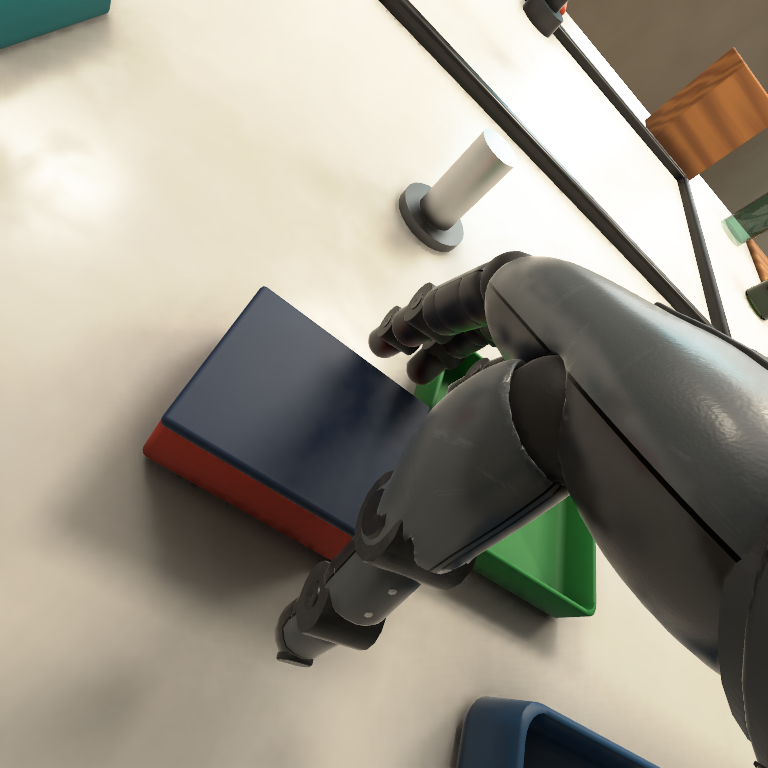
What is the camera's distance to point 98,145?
0.212 metres

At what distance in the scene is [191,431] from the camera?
5.68 inches

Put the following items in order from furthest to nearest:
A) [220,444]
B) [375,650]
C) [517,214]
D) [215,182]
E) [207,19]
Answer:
[517,214] → [207,19] → [215,182] → [375,650] → [220,444]

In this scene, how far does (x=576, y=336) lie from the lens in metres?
0.084

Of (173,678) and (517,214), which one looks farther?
(517,214)

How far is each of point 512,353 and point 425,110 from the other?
398mm

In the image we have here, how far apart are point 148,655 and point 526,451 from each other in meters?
0.140

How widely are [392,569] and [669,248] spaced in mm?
793

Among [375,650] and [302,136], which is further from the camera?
[302,136]

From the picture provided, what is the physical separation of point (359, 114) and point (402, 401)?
26.2cm

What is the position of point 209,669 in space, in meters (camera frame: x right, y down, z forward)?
(-0.058, 0.095, 0.156)

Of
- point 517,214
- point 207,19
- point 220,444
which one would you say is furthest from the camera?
point 517,214

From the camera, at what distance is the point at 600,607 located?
0.283 metres

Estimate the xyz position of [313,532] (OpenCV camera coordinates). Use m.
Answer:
(-0.027, 0.056, 0.175)

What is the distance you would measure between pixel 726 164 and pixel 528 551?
361.3 cm

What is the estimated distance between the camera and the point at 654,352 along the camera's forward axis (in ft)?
0.232

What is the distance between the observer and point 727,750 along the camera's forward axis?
0.298m

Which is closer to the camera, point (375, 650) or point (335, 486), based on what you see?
point (335, 486)

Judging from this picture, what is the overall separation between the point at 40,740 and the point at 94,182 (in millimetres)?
203

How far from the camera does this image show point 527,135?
20.12 inches

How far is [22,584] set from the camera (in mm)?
138

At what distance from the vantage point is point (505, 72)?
1.974ft

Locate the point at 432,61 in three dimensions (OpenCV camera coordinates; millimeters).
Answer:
(50, -330, 477)
